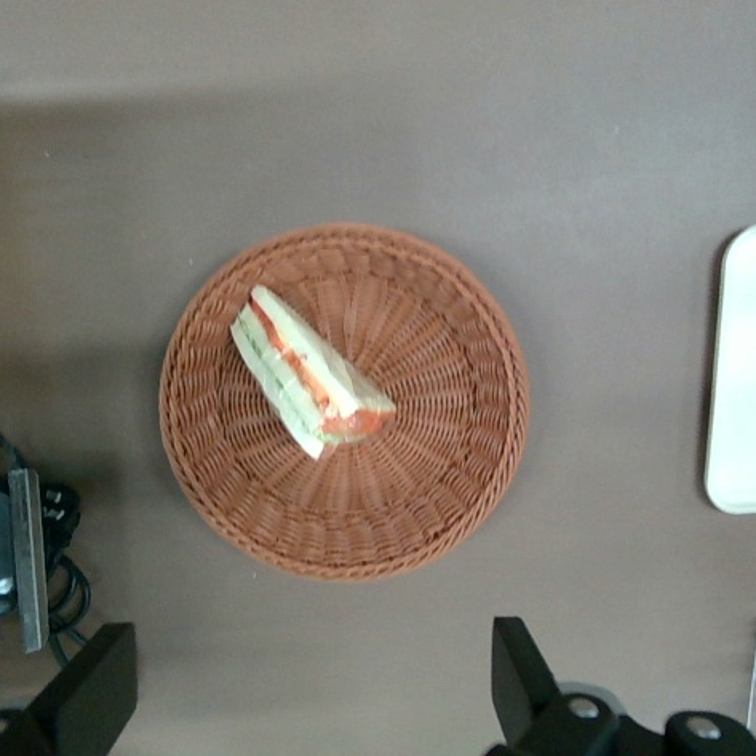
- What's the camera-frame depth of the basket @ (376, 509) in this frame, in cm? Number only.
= 54.5
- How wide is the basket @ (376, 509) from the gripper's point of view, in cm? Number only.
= 29.4
